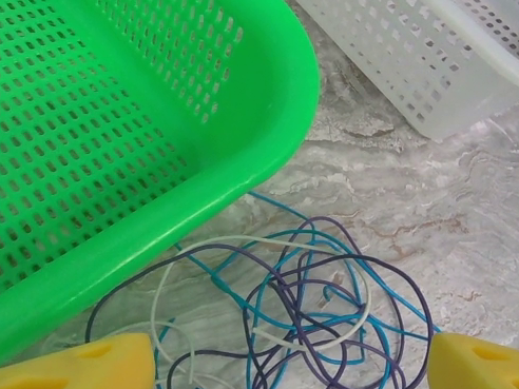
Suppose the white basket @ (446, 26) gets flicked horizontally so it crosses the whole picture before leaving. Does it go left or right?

left

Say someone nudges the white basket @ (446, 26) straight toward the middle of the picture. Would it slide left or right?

left

